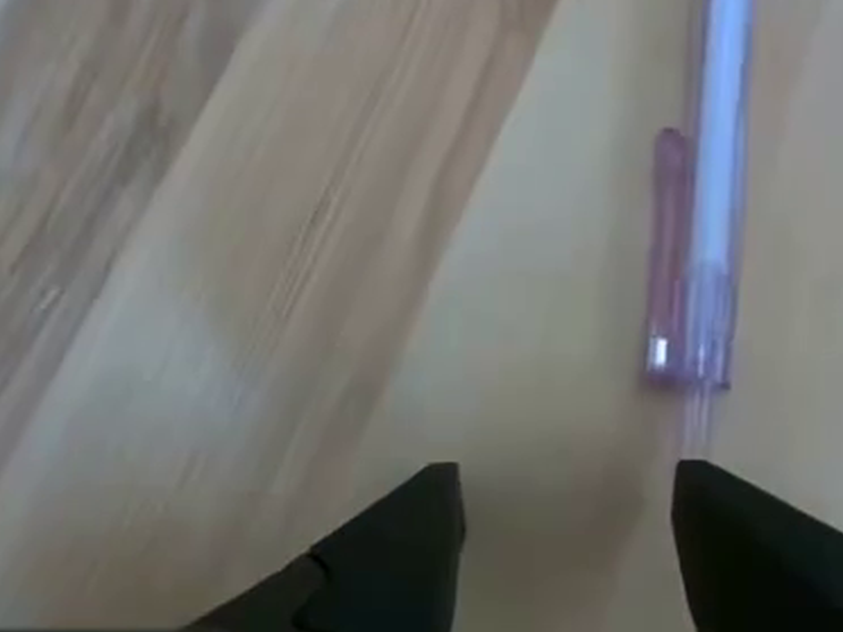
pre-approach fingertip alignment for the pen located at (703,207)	Right: 0.023m, up: 0.039m.
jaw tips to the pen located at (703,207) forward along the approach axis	0.029m.
